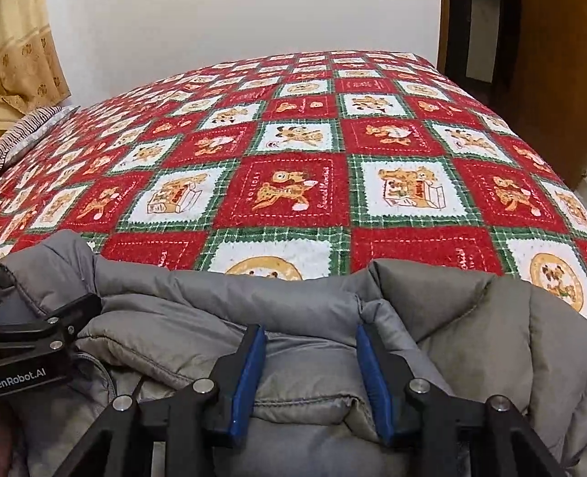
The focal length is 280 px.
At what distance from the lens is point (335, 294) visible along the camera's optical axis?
11.7cm

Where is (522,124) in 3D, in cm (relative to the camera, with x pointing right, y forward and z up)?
(173.5, 148.5, 93.3)

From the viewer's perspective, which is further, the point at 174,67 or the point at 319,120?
the point at 174,67

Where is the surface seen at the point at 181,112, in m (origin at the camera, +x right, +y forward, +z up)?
(-0.190, 0.414, 0.215)

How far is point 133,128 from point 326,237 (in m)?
0.43

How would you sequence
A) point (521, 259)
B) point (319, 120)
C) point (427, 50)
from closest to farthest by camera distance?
1. point (521, 259)
2. point (319, 120)
3. point (427, 50)

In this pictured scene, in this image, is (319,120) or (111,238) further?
(319,120)

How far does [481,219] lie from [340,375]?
14.4 cm

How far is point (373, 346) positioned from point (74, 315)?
0.497 ft

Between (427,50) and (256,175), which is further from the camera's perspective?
(427,50)

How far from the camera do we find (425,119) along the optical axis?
0.28 metres

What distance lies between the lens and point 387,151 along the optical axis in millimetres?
233

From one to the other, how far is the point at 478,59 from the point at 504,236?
12.329ft

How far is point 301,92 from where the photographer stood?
0.38 meters

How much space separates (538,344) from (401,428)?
7.2 cm

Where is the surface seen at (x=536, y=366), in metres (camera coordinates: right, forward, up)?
(0.095, 0.070, -0.049)

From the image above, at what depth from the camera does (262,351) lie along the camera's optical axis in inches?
4.10

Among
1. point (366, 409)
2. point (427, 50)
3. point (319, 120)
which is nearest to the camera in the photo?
point (366, 409)

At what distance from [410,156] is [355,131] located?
7.2cm

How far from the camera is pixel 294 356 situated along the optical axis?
0.349 ft

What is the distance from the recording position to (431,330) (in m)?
0.10

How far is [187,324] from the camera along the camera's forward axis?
114 mm

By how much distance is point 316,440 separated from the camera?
79 mm
